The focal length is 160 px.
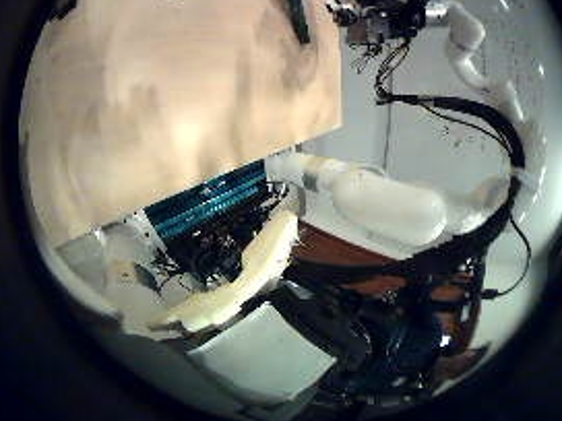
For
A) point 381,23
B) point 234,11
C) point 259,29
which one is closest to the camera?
point 381,23

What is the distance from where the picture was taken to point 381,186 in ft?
0.798

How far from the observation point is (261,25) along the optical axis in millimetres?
177

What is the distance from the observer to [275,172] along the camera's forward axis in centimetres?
45.3

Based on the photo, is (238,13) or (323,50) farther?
(323,50)

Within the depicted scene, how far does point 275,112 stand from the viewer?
1.101 feet

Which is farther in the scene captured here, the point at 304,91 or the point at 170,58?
the point at 304,91

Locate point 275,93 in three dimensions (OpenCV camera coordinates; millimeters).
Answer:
(-20, -275, 306)

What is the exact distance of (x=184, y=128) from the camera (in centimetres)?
22.7

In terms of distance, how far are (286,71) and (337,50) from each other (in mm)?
351

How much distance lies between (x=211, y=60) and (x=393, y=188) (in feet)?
1.317

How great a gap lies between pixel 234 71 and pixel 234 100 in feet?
0.198

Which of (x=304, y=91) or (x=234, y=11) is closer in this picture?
(x=234, y=11)

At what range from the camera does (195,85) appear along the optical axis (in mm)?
193

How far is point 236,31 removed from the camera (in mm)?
164

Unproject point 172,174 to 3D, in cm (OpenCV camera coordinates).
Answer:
(-19.7, -4.7, 25.3)

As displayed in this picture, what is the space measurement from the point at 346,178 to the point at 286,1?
49.4 cm

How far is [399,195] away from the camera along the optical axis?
21.8 cm

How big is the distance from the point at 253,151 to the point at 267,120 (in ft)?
0.276

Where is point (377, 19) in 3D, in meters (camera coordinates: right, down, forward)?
(0.143, -0.264, 0.079)

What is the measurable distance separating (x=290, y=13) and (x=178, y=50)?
327mm

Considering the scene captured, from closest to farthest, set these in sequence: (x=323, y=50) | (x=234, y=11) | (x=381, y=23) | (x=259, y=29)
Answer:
(x=381, y=23) → (x=234, y=11) → (x=259, y=29) → (x=323, y=50)

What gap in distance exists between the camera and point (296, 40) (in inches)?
9.69
